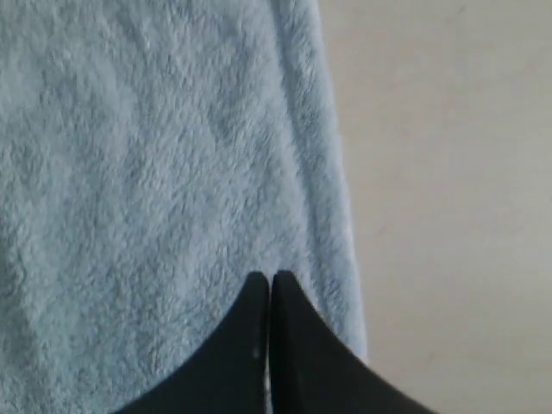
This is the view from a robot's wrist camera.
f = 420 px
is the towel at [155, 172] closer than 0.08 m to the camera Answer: no
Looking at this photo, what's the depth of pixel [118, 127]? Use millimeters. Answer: about 175 mm
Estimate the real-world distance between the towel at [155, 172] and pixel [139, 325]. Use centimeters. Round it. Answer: about 6 cm
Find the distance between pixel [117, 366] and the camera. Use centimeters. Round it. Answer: about 17 cm
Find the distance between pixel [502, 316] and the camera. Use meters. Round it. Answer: about 0.21 m
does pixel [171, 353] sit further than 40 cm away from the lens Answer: no
